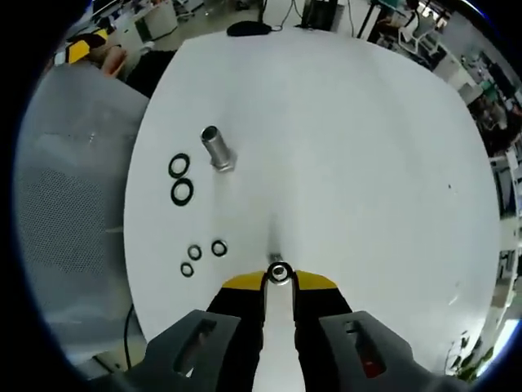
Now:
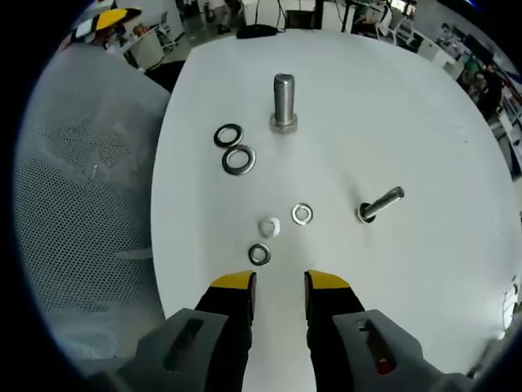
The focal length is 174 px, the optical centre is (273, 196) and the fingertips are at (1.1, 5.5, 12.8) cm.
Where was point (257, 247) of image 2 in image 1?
[186, 264]
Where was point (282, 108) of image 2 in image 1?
[215, 154]
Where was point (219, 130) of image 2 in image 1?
[174, 159]
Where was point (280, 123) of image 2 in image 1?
[217, 165]
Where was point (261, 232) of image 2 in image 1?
[190, 255]
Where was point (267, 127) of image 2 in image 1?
[210, 164]
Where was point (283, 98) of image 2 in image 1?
[213, 149]
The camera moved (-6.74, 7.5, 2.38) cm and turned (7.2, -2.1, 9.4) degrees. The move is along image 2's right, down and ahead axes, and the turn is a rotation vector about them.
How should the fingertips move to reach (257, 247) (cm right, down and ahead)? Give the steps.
In image 1: (186, 264)
Lens distortion: too large to triangulate
Depth by eye ≈ 14.3 cm
Right of the camera ≈ -1.3 cm
Down from the camera ≈ 4.4 cm
Offset = (right, down, depth) − fingertips = (-1.3, 4.4, 14.3) − (1.1, 5.5, 12.8) = (-2.4, -1.1, 1.5) cm
Between the fingers? no
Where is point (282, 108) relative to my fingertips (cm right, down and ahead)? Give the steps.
In image 1: (215, 154)
Lens distortion: too large to triangulate
Depth by eye ≈ 15.1 cm
Right of the camera ≈ 0.9 cm
Down from the camera ≈ -8.4 cm
Offset = (right, down, depth) − fingertips = (0.9, -8.4, 15.1) − (1.1, 5.5, 12.8) = (-0.2, -13.9, 2.3) cm
Between the fingers? no
